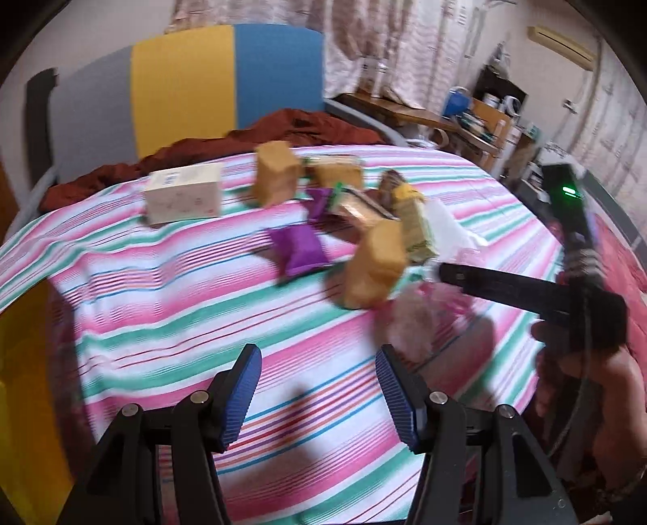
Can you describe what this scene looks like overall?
A table covered with a colourful striped cloth holds a group of small boxes, wooden-looking blocks and purple packets, with two black gripper fingers in the foreground. A hand at the right holds a black device with a green light. Behind the table are a padded seat with grey, yellow and blue panels, patterned curtains and a cluttered desk.
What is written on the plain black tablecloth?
The tablecloth is striped and multicoloured, not plain black.
If I'm looking through this camera, how far away is the purple packet at (299, 250) (mm)?
around 215 millimetres
Depth to point (245, 362), please. Report lengths in mm.
around 97 millimetres
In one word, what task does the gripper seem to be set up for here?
Grasping
